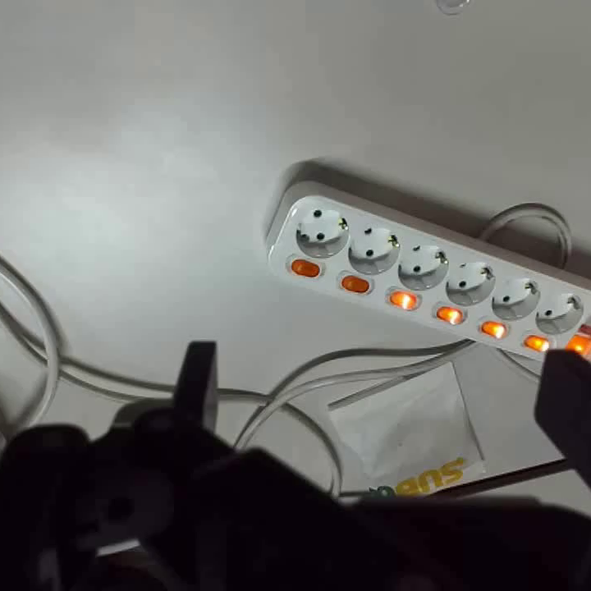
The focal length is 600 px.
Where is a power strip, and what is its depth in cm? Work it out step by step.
Location: (362, 253)
Edges: (437, 329), (470, 238)
Apparent size = sqrt((470 - 437)^2 + (329 - 238)^2) = 97 px
True size: about 7.8 cm
Depth = focal length * true size / apparent size = 600 * 7.8 / 97 = 48.2 cm
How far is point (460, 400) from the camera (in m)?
0.593
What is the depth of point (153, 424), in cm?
11.3
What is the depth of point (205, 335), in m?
0.525
